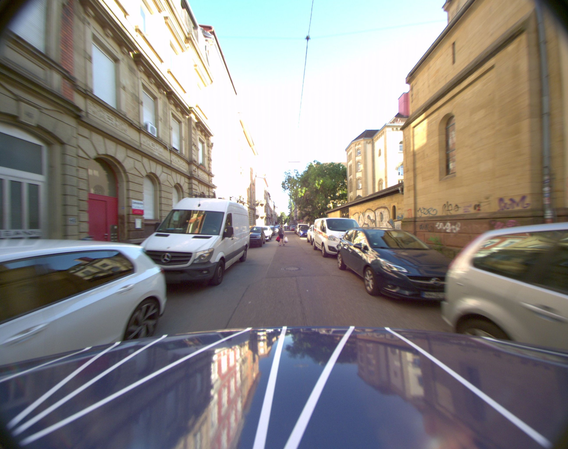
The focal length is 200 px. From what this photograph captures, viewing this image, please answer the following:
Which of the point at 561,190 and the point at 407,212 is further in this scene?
the point at 407,212

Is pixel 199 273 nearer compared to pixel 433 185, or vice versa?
pixel 199 273

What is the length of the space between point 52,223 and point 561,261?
28.6 feet

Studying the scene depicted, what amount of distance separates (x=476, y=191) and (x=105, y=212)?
12.5 m

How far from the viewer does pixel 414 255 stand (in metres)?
4.25

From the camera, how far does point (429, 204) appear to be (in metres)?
8.69

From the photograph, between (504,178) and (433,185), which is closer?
(504,178)

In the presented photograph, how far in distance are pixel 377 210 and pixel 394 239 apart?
994 cm

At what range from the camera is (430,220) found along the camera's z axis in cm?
866

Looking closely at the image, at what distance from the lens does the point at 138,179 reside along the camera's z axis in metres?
7.90

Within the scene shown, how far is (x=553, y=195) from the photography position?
16.1ft

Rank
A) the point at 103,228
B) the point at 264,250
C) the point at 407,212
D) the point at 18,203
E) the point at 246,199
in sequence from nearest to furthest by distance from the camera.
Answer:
1. the point at 18,203
2. the point at 103,228
3. the point at 407,212
4. the point at 264,250
5. the point at 246,199

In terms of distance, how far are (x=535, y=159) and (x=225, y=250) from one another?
8.45 metres

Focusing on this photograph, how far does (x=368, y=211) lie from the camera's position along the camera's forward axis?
1594 cm

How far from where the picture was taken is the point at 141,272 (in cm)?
291

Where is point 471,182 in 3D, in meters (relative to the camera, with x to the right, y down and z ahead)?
(6.27, -1.48, 6.70)

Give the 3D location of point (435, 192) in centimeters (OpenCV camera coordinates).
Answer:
(630, -145, 835)

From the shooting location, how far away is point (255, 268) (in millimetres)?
7948

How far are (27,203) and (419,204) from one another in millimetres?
13314

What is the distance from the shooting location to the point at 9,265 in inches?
70.8

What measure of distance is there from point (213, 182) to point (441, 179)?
14833 millimetres

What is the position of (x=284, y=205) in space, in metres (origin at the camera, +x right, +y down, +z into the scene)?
(-0.16, -8.02, 76.02)

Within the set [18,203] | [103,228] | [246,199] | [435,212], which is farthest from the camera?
[246,199]
